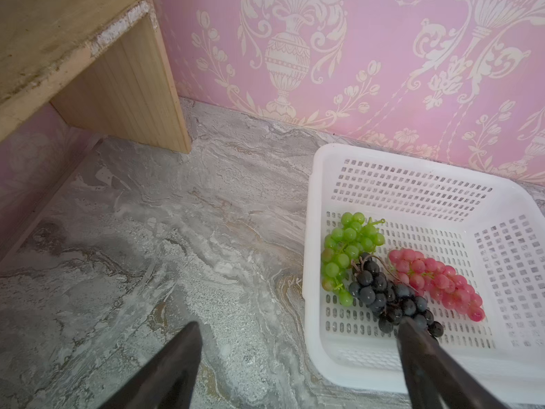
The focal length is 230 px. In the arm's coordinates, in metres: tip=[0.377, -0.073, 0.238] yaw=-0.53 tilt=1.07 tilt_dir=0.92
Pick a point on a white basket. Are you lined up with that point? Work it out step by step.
White basket: pixel (538, 352)
Going straight down, the gripper lands at: (260, 353)
Offset right in the picture ≈ 0.355 m
Offset up in the picture ≈ 0.002 m
Picture right, in the arm's axes = (cos(yaw), sin(yaw)) = (cos(-0.53), sin(-0.53)) = (0.863, -0.506)
Picture up, in the arm's axes = (-sin(yaw), cos(yaw)) = (0.506, 0.863)
Move = offset right * picture right + offset up * picture up = 0.355 * (0.863, -0.506) + 0.002 * (0.506, 0.863) = (0.307, -0.178) m
New position = tip + move = (0.377, -0.073) + (0.307, -0.178) = (0.684, -0.251) m
Distance to move = sqrt(0.307^2 + (-0.178)^2) = 0.355 m
Lined up (within 0.02 m)? 0.355 >= 0.02, so no
